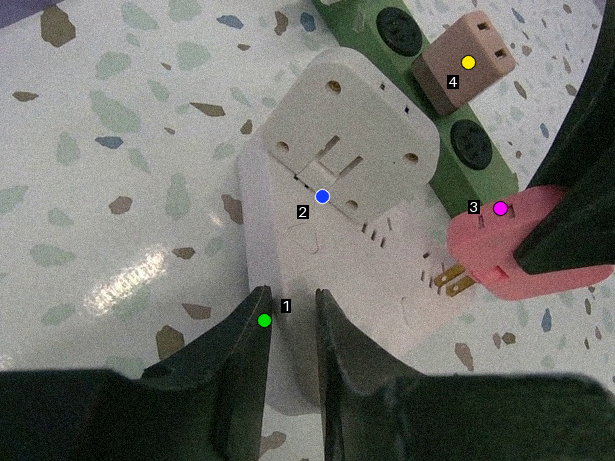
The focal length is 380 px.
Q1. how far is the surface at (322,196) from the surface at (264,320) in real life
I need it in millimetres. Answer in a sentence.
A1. From the surface at (264,320) to the surface at (322,196) it is 71 mm.

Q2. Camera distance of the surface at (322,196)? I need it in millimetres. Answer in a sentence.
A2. The distance between the camera and the surface at (322,196) comes out to 175 mm.

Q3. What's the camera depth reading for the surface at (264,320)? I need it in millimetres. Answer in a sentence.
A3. Relative to the camera, the surface at (264,320) sits at a depth of 124 mm.

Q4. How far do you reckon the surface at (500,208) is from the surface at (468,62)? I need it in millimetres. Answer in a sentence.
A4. Measured in 3D, the distance from the surface at (500,208) to the surface at (468,62) is 101 mm.

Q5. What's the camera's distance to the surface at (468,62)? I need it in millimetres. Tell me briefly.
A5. The depth of the surface at (468,62) is 209 mm.

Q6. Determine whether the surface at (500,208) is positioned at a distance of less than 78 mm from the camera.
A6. Nope.

